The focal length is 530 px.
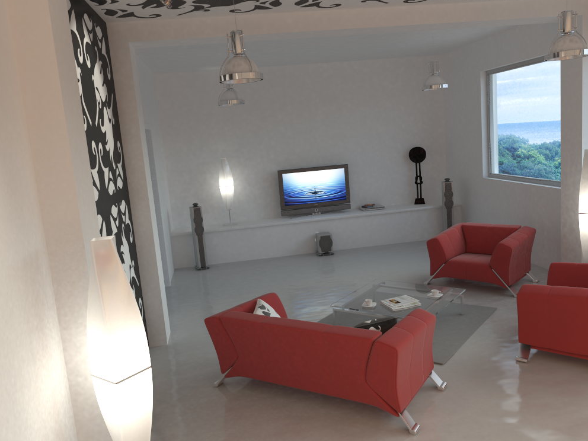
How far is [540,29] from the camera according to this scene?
7174 mm

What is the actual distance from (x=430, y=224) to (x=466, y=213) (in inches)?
27.9

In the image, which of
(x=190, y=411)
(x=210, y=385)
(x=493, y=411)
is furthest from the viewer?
(x=210, y=385)

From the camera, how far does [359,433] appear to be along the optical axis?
3903 millimetres

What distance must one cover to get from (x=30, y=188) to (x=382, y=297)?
4.21 m

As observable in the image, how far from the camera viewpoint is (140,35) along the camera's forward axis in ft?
17.8

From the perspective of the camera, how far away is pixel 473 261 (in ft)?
22.5

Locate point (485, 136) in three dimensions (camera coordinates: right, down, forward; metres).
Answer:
(3.29, -1.45, 9.06)

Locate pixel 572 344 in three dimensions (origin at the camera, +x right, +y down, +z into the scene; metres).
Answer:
(2.42, 1.08, 4.59)

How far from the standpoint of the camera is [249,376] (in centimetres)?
459

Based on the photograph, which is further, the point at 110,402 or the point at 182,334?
the point at 182,334

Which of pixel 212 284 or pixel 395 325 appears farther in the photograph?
pixel 212 284

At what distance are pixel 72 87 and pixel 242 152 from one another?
22.9 ft

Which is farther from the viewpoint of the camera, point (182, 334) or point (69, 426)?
point (182, 334)

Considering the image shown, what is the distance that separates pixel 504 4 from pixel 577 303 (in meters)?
3.45

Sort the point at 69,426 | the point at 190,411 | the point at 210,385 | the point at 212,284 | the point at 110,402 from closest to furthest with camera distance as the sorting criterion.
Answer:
the point at 110,402 < the point at 69,426 < the point at 190,411 < the point at 210,385 < the point at 212,284

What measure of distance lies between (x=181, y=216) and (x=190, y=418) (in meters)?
6.08

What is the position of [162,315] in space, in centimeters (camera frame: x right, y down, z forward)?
(-147, 106, 588)

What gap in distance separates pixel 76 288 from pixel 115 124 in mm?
2770

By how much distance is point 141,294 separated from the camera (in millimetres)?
5746

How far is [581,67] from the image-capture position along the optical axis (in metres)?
6.17

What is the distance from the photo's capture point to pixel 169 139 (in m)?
9.76

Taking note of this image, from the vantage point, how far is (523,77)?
789cm
